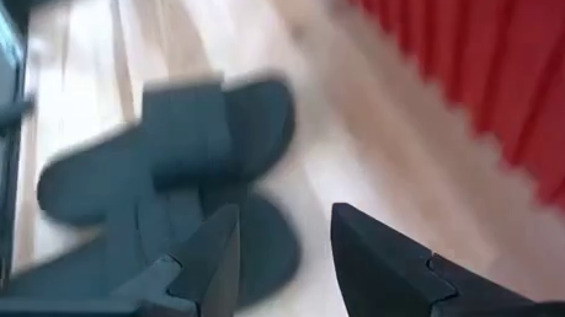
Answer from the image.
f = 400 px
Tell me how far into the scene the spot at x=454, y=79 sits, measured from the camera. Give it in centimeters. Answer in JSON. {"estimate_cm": 29.3}
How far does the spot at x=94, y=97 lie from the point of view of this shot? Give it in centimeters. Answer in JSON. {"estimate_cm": 42.5}
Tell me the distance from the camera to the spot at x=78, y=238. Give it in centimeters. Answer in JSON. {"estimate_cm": 33.6}
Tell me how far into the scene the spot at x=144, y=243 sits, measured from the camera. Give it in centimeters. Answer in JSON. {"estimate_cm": 25.5}
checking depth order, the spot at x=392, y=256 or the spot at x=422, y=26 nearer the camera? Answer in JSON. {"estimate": "spot at x=392, y=256"}
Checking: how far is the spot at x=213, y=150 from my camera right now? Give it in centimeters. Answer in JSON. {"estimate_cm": 29.9}
